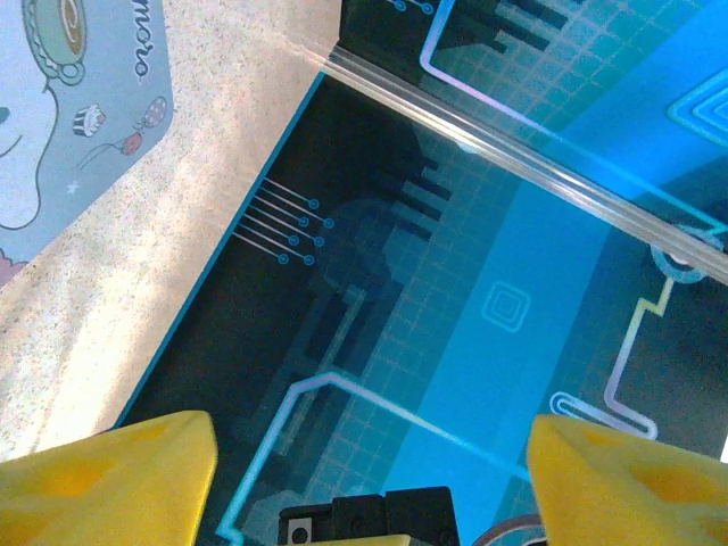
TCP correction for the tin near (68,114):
left: 0.113 meters and up: 0.051 meters
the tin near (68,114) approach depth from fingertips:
0.103 meters
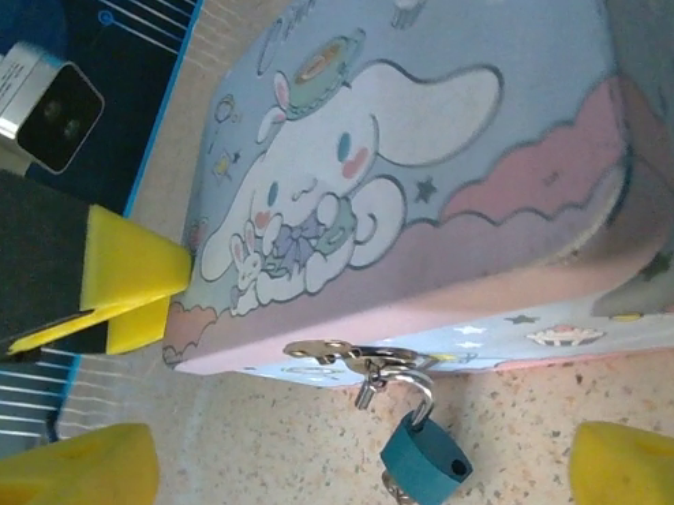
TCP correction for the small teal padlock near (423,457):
right: 0.019 meters and down: 0.050 meters
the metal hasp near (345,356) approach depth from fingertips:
0.046 meters
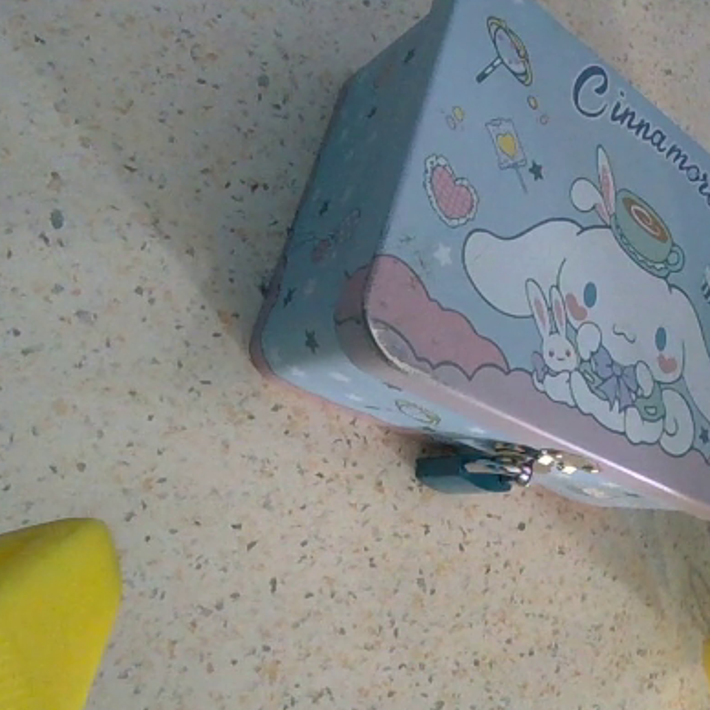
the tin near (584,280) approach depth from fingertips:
0.127 meters
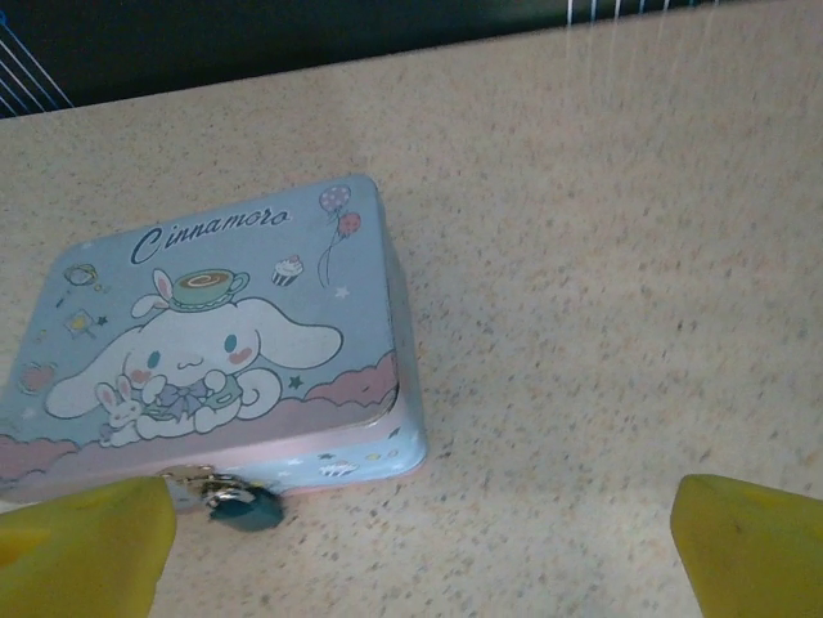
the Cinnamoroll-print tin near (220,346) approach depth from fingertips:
0.109 meters
